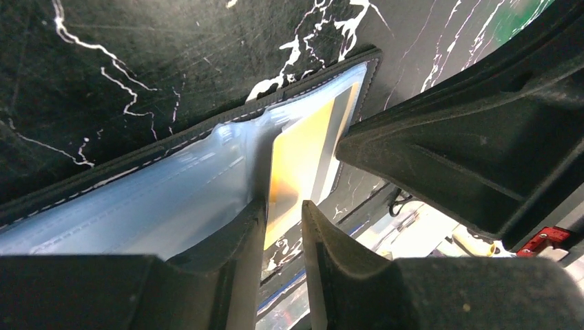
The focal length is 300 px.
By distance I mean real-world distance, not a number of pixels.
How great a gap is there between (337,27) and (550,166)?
3.44 inches

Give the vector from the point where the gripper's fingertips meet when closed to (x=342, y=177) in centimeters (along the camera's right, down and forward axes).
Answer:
(4.4, -1.0, 7.0)

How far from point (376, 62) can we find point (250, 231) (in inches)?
3.74

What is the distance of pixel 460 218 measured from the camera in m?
0.130

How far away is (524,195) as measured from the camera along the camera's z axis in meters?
0.109

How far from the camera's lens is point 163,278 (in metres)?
0.036

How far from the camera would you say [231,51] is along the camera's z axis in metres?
0.081

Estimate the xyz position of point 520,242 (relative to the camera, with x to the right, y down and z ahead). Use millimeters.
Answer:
(90, 29, 113)

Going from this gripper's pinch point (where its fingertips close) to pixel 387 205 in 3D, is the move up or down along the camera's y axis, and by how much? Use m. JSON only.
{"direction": "down", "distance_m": 0.039}

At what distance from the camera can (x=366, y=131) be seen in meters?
0.140

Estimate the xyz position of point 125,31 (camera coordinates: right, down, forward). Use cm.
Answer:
(-3.3, -2.8, 6.1)

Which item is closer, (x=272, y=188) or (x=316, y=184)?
(x=272, y=188)

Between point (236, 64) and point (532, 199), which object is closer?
point (236, 64)

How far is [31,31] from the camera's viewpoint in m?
0.051

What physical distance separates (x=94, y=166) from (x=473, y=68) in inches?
5.48

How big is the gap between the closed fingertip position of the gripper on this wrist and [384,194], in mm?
267

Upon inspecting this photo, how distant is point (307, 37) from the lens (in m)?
0.097

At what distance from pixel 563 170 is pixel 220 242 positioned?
4.51 inches

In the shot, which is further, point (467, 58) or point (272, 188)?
point (467, 58)

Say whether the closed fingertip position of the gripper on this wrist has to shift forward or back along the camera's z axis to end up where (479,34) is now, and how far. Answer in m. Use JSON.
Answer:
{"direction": "forward", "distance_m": 0.053}

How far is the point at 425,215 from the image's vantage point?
93.5 centimetres

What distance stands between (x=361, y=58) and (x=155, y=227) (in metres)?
0.103

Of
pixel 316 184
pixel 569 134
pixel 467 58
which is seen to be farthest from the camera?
pixel 467 58

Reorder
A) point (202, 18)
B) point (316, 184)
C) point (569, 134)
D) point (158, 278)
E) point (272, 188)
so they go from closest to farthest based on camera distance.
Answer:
1. point (158, 278)
2. point (202, 18)
3. point (569, 134)
4. point (272, 188)
5. point (316, 184)

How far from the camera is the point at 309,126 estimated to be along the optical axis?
4.91 inches

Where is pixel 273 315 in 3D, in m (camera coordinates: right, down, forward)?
(-0.018, 0.212, 0.425)

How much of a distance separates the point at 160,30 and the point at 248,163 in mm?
59
